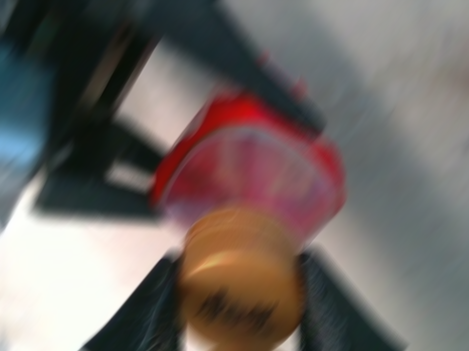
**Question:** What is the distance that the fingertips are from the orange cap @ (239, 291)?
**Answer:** 2.1 centimetres.

